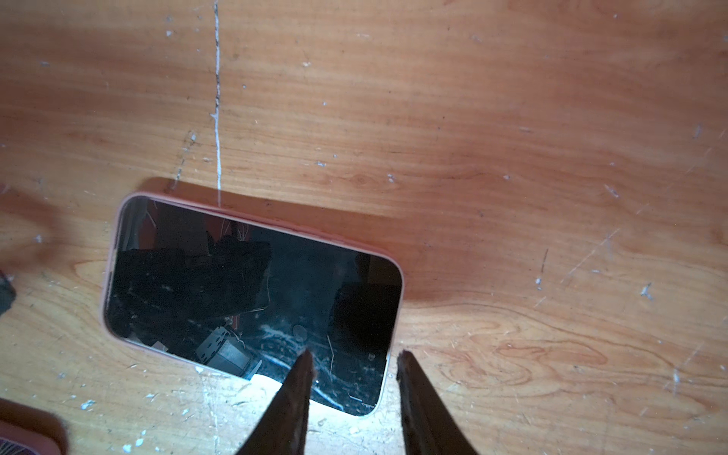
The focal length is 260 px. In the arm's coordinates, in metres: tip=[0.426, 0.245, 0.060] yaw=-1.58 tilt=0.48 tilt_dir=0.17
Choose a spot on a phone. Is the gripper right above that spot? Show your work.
Phone: at (226, 291)
Spot straight below the gripper: (359, 325)
Error right in the picture ≈ -0.070 m
Error up in the picture ≈ 0.016 m
Picture right, in the arm's axes = (cos(yaw), sin(yaw)) = (cos(-1.58), sin(-1.58)) = (-0.009, -1.000)
Picture up, in the arm's axes = (-sin(yaw), cos(yaw)) = (1.000, -0.009)
Move = error right × picture right + error up × picture up = -0.070 × (-0.009, -1.000) + 0.016 × (1.000, -0.009) = (0.017, 0.070) m
Target = tip + move = (0.426, 0.245) + (0.017, 0.070) = (0.443, 0.315) m
Length of the move = √(0.017² + 0.070²) = 0.072 m
Lined up (within 0.02 m)? 0.072 ≥ 0.02, so no
